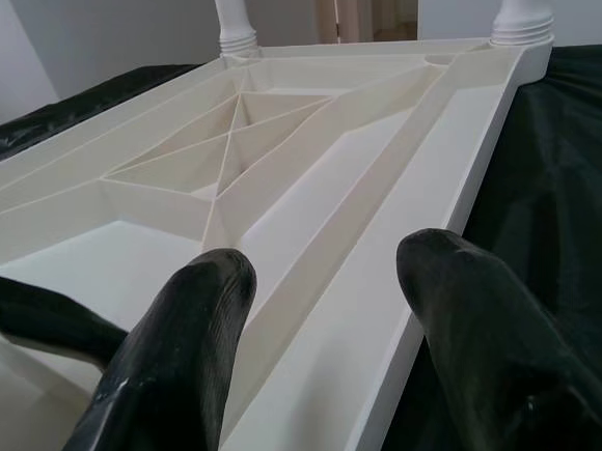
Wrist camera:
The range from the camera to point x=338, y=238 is 20.8 cm.
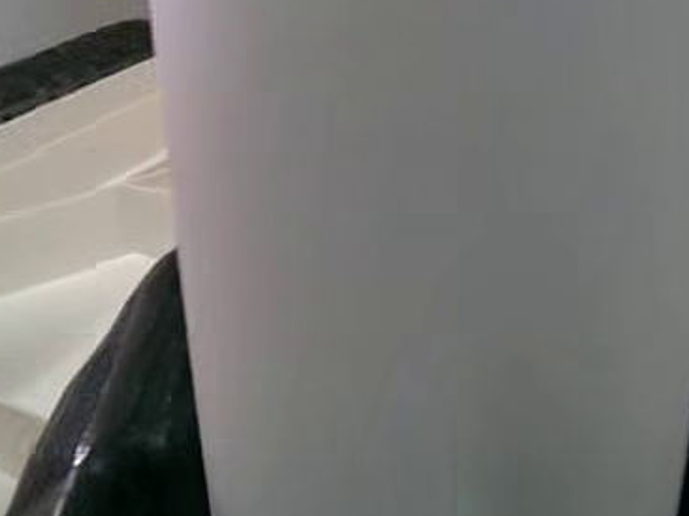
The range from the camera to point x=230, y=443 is 5.9 cm.
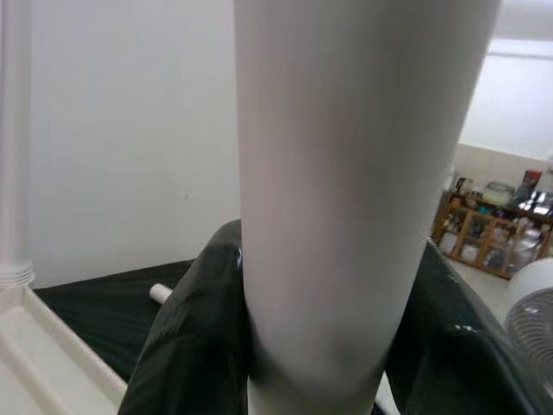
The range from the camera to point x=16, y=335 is 45.4 cm.
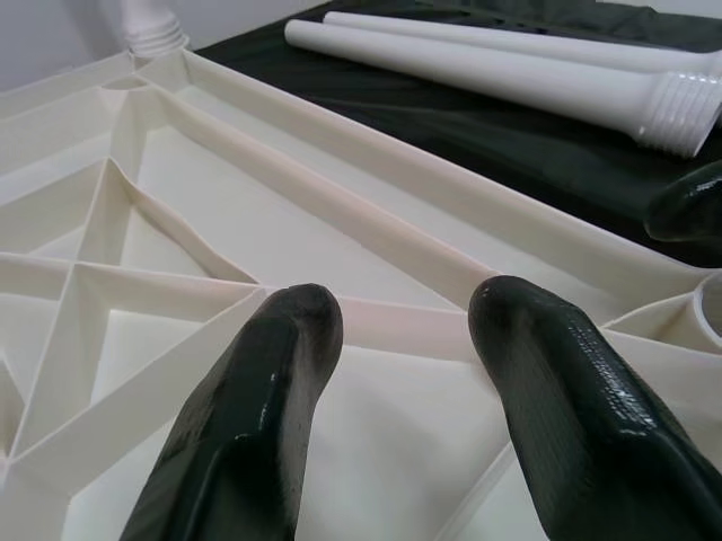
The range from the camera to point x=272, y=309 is 8.1 cm.
